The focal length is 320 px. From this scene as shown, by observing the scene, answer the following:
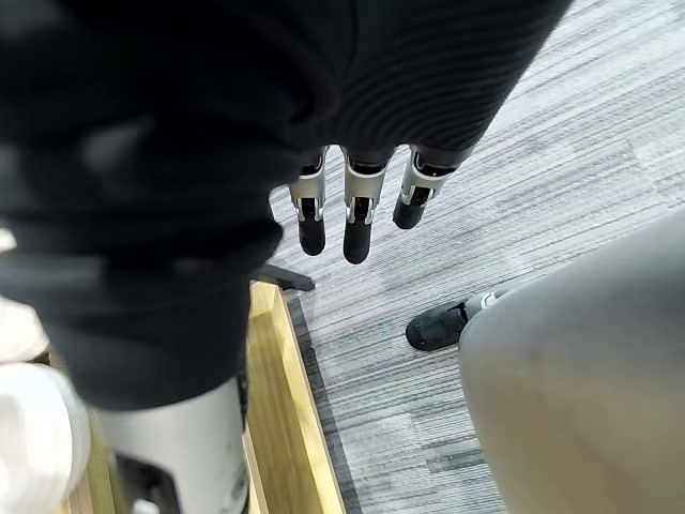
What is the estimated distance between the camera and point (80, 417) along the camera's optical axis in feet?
0.641

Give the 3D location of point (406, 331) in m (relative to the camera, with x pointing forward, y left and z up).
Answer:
(0.547, -0.123, -0.107)

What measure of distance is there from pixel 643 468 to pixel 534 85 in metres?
0.623

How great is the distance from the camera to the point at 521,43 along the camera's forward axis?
5.8cm

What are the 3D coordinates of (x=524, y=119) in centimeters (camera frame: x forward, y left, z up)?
(52.4, -31.0, 24.1)

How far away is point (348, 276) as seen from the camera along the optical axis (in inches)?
23.72

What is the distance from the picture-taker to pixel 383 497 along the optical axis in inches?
20.99

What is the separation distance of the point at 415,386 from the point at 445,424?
0.233 ft

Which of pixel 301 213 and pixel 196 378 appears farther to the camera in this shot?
pixel 301 213

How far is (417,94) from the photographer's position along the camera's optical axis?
2.63 inches

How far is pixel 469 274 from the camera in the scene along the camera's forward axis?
20.54 inches

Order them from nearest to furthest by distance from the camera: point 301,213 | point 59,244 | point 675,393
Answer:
point 59,244, point 675,393, point 301,213

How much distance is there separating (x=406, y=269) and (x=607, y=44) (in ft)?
1.533

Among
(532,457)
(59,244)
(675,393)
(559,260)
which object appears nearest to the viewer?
(59,244)

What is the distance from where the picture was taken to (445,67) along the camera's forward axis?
60 mm

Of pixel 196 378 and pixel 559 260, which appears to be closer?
pixel 196 378

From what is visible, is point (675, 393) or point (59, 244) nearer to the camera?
point (59, 244)

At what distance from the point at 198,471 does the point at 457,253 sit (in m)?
0.529

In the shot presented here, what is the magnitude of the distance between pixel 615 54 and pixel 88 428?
78.2cm

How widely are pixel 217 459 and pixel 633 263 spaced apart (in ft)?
0.379

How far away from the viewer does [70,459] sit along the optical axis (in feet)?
0.579

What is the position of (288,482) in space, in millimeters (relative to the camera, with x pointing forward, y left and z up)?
(484, 68, -322)

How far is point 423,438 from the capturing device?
52.1 cm
